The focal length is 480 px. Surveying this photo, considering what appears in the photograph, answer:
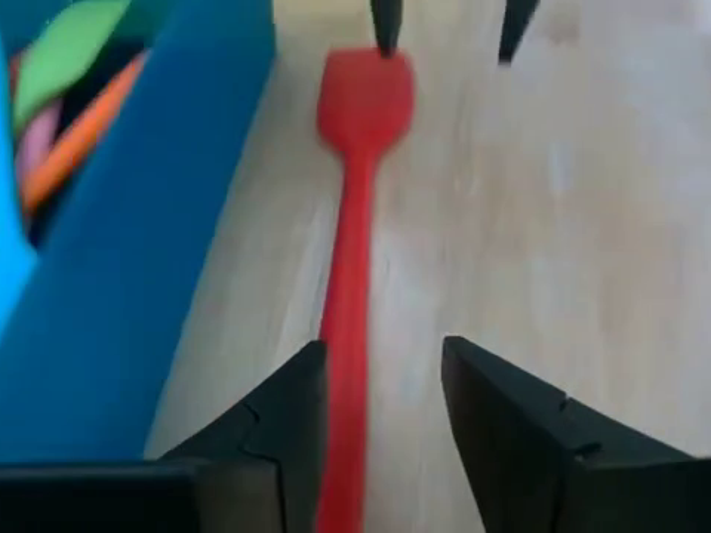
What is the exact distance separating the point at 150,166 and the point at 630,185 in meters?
0.152

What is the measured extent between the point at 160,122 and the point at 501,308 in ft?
0.367

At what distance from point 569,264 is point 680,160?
0.197 feet

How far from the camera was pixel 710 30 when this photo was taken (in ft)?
0.662

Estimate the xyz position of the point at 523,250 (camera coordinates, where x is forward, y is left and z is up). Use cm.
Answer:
(15.5, -5.4, 0.5)

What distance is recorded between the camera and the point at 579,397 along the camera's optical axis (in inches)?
5.08

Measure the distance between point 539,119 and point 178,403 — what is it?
163 mm

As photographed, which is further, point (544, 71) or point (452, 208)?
point (544, 71)

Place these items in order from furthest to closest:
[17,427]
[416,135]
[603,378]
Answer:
[416,135]
[603,378]
[17,427]

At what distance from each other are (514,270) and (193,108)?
11.3cm

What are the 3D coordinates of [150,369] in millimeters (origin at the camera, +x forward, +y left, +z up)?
(135, 59, -30)

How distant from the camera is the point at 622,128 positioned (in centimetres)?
17.9

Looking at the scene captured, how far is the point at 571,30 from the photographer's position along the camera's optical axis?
21.2 cm

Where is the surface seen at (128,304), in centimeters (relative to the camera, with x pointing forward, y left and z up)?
(12.3, 6.0, -1.0)

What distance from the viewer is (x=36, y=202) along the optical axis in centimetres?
17.5

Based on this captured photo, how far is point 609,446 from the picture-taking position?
0.198 feet

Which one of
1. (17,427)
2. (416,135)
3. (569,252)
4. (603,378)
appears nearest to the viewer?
(17,427)

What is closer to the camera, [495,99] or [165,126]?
[165,126]

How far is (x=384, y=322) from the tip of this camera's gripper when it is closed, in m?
0.037

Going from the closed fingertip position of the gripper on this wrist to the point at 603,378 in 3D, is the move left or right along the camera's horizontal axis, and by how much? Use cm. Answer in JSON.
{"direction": "right", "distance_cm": 6.1}

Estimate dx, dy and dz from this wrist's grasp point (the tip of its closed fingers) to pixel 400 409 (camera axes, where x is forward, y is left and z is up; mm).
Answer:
(23, -6, -19)

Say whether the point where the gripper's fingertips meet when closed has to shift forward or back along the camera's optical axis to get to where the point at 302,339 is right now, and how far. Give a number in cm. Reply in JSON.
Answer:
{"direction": "forward", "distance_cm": 3.7}

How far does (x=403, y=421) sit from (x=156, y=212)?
0.090 metres

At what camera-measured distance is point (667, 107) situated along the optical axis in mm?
182

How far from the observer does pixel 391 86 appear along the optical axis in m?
0.199

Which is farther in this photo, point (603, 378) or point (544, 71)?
point (544, 71)

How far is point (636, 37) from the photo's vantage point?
205 millimetres
